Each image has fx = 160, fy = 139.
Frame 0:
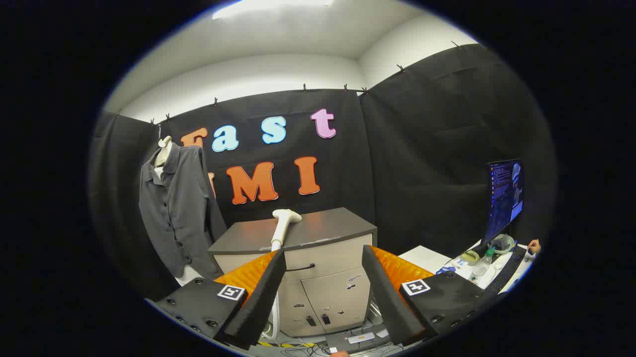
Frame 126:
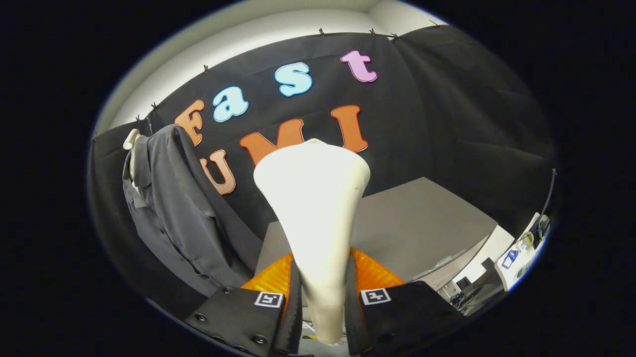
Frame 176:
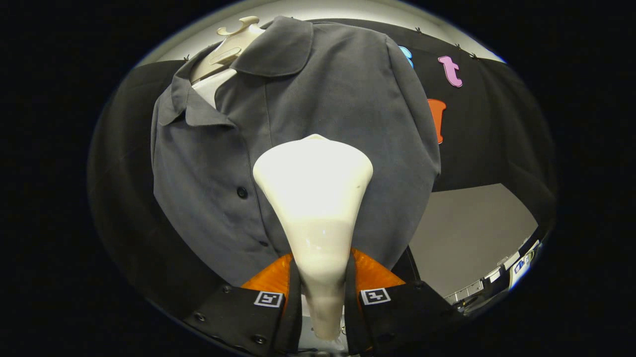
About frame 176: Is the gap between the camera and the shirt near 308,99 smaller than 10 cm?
nope

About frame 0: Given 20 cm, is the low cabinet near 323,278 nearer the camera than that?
nope

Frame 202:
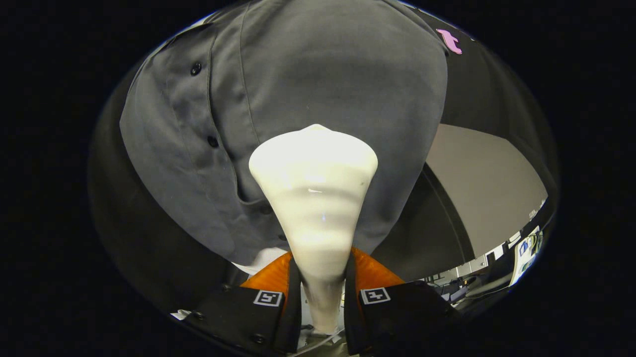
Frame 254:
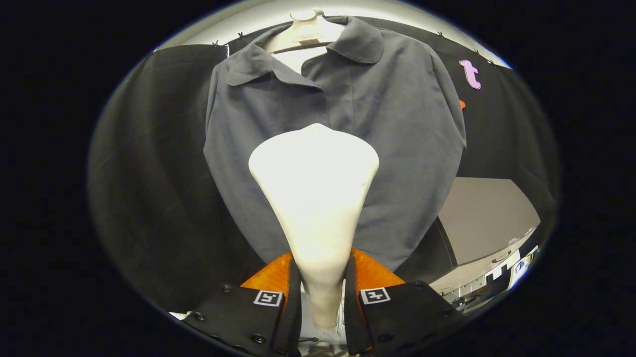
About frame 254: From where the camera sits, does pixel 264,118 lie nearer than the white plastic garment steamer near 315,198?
nope

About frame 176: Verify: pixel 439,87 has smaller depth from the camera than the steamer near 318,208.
nope

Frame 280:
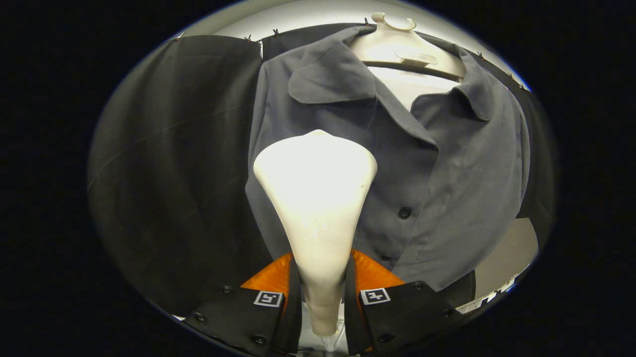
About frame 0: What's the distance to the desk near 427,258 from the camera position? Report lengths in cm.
About 77.3 cm.

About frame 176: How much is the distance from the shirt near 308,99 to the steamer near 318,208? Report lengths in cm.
That's roughly 12.4 cm.

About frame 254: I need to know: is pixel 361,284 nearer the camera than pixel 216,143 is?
yep

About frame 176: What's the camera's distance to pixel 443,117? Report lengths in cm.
About 72.1 cm.

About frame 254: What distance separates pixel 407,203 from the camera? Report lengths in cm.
22.9 cm from the camera.

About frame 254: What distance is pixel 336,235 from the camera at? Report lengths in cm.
10.7 cm, roughly.

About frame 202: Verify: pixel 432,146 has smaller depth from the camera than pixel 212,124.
nope

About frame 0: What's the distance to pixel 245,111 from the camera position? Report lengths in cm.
Maybe 117.1 cm.

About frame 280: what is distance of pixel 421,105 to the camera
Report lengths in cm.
I'd estimate 11.2 cm.

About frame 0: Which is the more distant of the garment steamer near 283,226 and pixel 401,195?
Pixel 401,195, by depth.

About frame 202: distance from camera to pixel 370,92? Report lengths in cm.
The camera is 11.5 cm from pixel 370,92.

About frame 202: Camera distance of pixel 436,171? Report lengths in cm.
Looks like 23.1 cm.

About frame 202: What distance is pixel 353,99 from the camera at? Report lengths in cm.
Roughly 12.0 cm from the viewpoint.

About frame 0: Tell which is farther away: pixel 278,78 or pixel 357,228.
Farther: pixel 278,78

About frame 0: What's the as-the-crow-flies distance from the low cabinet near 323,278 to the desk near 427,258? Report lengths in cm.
It comes to 73.8 cm.

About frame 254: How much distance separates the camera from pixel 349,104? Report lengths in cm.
Roughly 17.1 cm from the viewpoint.

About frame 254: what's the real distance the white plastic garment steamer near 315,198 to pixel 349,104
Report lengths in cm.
14.3 cm or so.

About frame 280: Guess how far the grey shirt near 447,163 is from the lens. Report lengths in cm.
It's 12.4 cm away.

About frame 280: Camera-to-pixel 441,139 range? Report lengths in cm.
About 11.8 cm.

